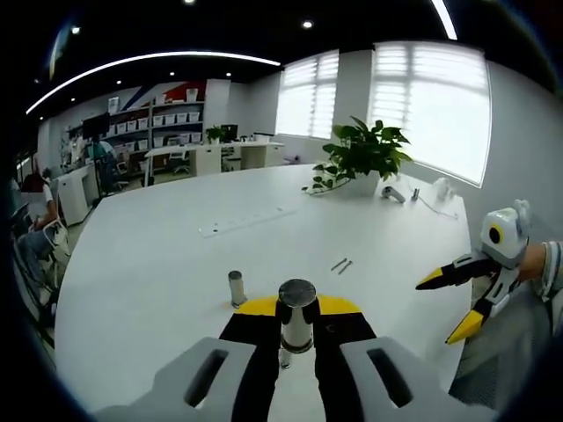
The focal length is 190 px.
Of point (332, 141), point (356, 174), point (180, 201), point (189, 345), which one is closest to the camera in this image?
point (189, 345)

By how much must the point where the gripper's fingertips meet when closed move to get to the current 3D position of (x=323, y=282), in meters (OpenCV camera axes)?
(0.051, 0.067, 0.209)

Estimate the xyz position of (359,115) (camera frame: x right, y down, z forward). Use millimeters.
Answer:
(966, -1453, 2337)

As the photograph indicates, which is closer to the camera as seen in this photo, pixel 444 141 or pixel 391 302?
pixel 391 302

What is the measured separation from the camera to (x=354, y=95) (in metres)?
2.303

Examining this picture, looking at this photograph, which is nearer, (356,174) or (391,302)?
(391,302)

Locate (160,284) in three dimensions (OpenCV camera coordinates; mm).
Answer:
(-244, 128, 260)

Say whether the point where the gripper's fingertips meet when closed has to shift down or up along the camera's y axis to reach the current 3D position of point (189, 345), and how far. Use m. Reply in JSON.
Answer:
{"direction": "down", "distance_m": 0.119}

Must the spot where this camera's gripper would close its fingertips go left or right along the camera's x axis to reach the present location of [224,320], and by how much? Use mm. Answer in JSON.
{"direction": "left", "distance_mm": 105}

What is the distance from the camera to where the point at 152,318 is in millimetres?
193

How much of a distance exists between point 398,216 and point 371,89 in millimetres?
2397

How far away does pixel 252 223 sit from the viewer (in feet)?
1.645

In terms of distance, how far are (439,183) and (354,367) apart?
4.733 feet

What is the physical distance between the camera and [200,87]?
149.32 inches

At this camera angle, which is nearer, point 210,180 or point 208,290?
point 208,290

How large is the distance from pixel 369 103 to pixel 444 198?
6.106 feet

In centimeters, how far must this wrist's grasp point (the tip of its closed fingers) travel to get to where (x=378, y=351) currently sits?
7.2

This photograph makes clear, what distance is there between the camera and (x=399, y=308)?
263mm

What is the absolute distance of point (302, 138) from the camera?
3474mm

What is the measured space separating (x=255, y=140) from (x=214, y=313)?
3946 millimetres

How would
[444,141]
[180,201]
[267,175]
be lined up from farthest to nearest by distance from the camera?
1. [444,141]
2. [267,175]
3. [180,201]

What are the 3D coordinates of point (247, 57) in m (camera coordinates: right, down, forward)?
(-0.990, -3.392, 2.862)

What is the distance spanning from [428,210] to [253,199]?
828mm

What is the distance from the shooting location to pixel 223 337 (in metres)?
0.062

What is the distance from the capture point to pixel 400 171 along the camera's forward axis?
2.081m

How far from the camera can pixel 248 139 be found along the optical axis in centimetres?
360.8

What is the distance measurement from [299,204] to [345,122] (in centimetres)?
249.2
